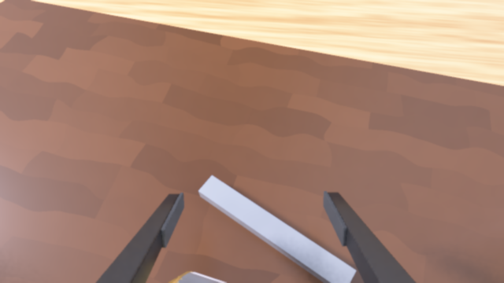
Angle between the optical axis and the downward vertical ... 33 deg
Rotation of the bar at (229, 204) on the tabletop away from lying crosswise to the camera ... 36 deg
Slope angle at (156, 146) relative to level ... 0 deg
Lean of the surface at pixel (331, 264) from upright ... 90 deg
